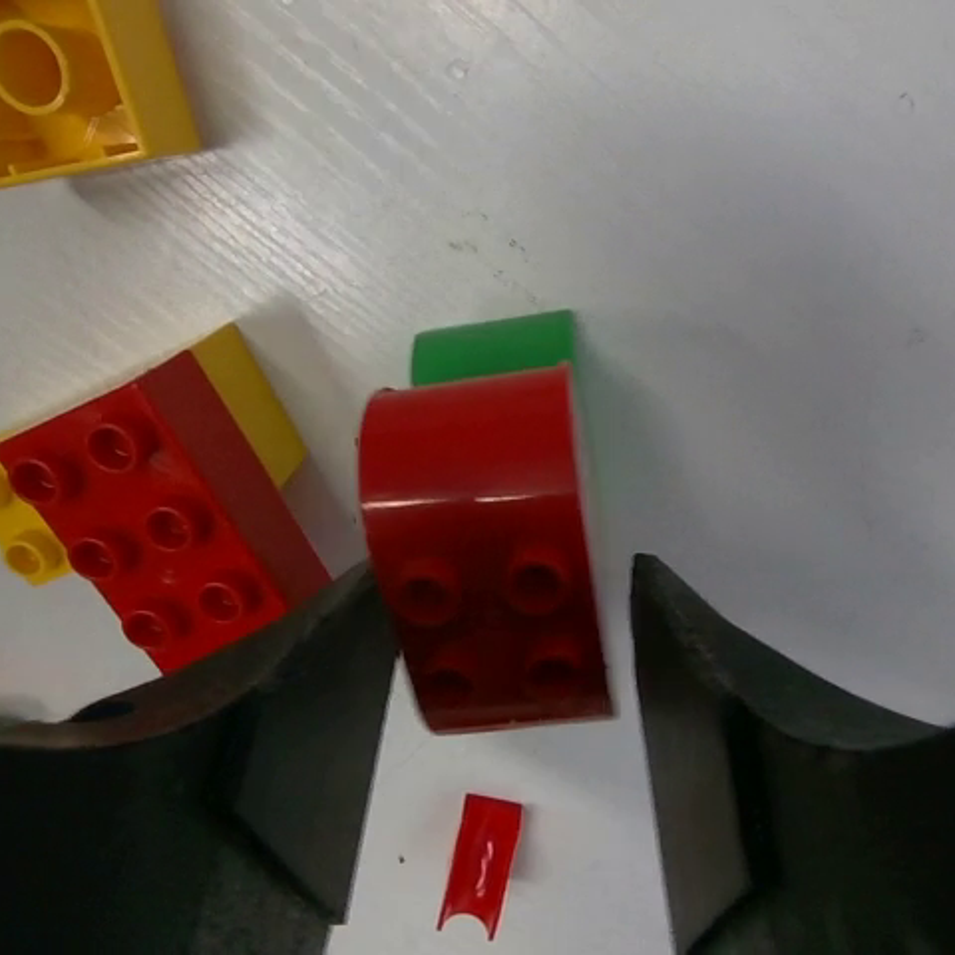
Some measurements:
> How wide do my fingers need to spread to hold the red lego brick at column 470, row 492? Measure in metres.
0.03 m.
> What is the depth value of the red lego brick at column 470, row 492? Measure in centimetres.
12 cm.
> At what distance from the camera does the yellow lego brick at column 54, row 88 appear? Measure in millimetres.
127 mm.
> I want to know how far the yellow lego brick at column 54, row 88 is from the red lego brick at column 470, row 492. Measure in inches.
4 in.
